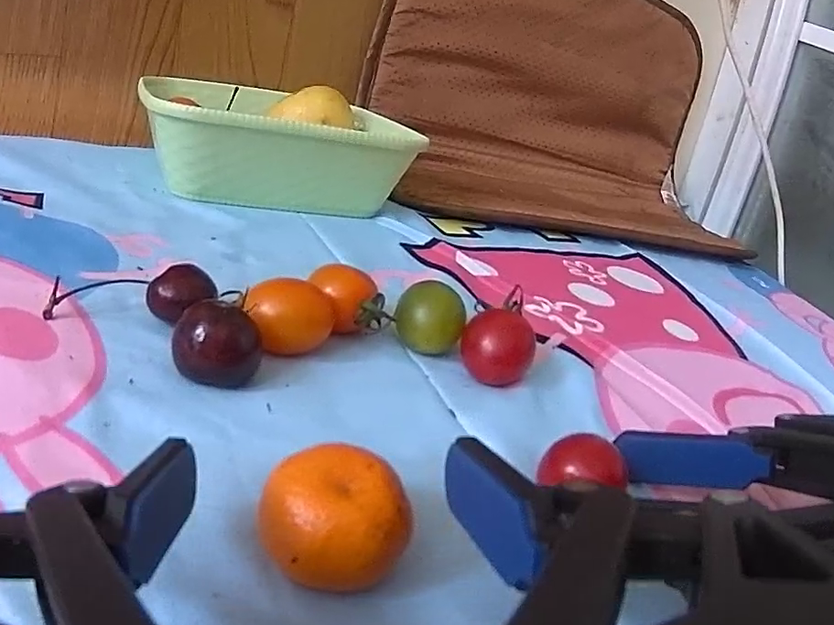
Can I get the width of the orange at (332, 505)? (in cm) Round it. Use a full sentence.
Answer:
A gripper closing on the orange at (332, 505) needs an opening of about 4 cm.
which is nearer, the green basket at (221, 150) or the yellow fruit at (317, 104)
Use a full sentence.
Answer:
Checking the green basket at (221, 150) against the yellow fruit at (317, 104), the one with less depth is the green basket.
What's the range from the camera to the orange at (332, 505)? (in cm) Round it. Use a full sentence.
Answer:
The camera sees the orange at (332, 505) at a depth of 15 cm.
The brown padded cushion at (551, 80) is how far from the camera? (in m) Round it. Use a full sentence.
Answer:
The estimated depth of the brown padded cushion at (551, 80) from the camera is 0.58 m.
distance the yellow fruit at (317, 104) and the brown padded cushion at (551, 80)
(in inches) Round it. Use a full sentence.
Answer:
The distance from the yellow fruit at (317, 104) to the brown padded cushion at (551, 80) is 10 in.
